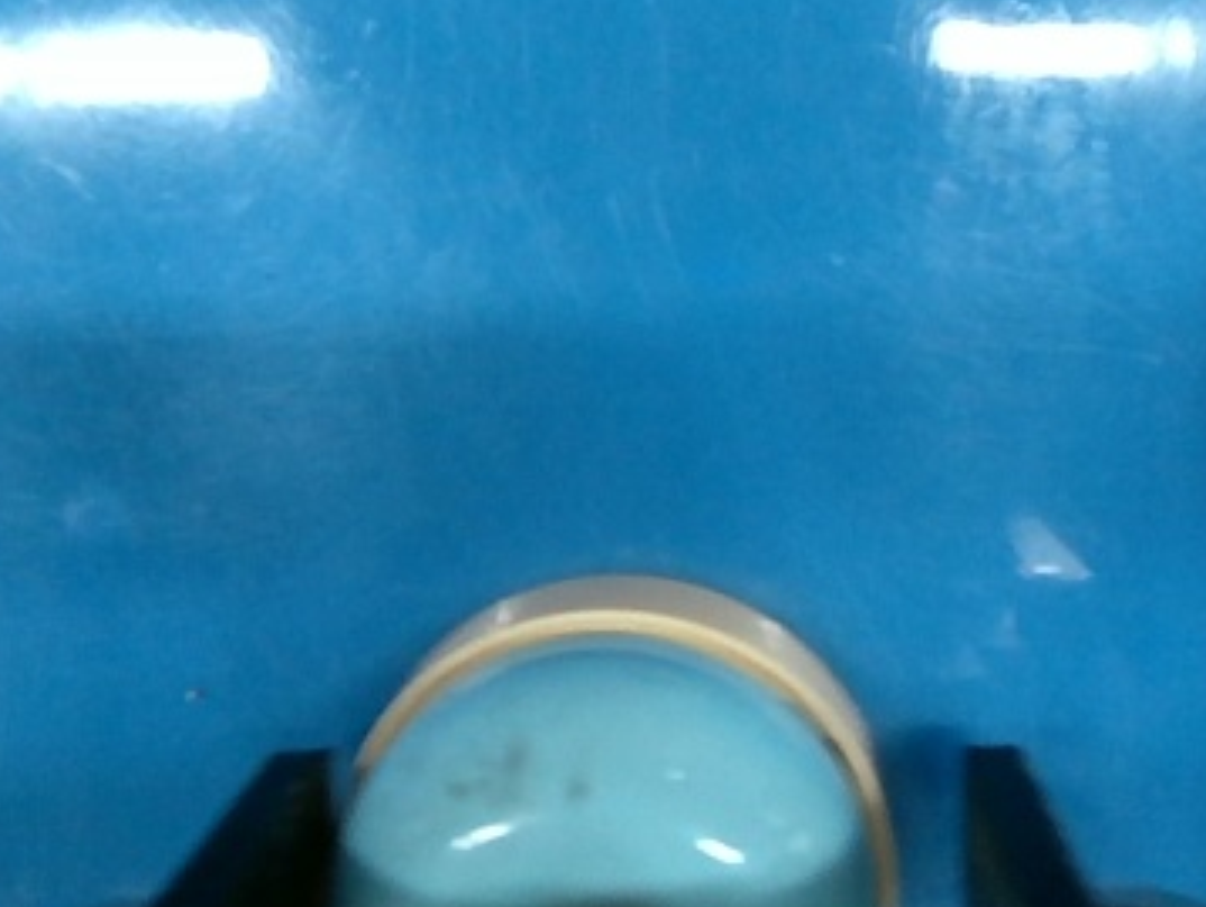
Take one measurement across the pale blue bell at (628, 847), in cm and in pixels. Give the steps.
Actual span ≈ 5.8 cm
Edges: (341, 847), (894, 847)
Span in the image = 894 - 341 = 553 px
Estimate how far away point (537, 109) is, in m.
0.152
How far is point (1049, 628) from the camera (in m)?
0.154
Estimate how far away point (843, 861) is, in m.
0.131
